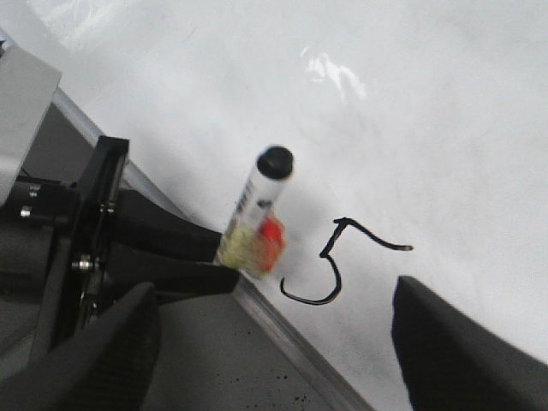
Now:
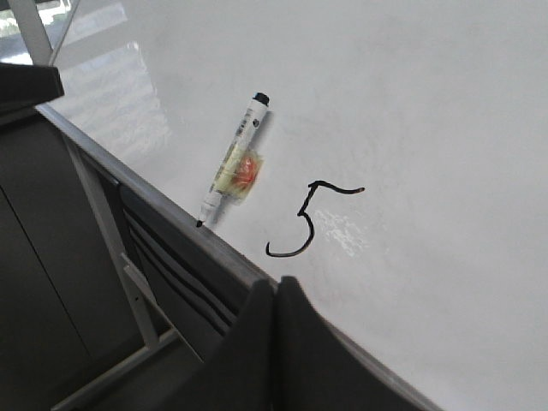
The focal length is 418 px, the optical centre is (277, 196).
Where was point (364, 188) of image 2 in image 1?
[412, 247]
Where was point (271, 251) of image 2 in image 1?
[286, 290]
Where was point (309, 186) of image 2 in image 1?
[335, 221]
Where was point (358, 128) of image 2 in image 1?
[408, 158]
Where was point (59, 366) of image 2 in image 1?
hidden
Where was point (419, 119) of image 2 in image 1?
[505, 168]
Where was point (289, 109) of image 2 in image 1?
[306, 101]
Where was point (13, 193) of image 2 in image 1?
out of view
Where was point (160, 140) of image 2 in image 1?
[134, 101]
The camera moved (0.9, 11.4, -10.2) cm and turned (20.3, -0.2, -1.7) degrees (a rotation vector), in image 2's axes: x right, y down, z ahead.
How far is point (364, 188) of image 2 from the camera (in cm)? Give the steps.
Match in image 1: (412, 247)
Lens distortion: small
With the camera's turn undone = (412, 247) rotated by (-20.3, 0.2, 1.7) degrees = (426, 416)
Shift in y = 416 - 188 = 228 px
Pixels from centre = 416 - 196 = 220 px
Depth = (focal length * move down - pixels from centre * move ahead) / shift = (418 * 11.4 - 220 * (-10.2)) / 228 = (4765.2 - (-2244)) / 228 = 7009.2 / 228 = 30.7 cm
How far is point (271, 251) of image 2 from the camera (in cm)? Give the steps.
Match in image 1: (286, 290)
Lens distortion: small
With the camera's turn undone = (286, 290) rotated by (-20.3, 0.2, 1.7) degrees = (283, 467)
Shift in y = 467 - 251 = 216 px
Pixels from centre = 467 - 196 = 271 px
Depth = (focal length * move down - pixels from centre * move ahead) / shift = (418 * 11.4 - 271 * (-10.2)) / 216 = (4765.2 - (-2764.2)) / 216 = 7529.4 / 216 = 34.9 cm
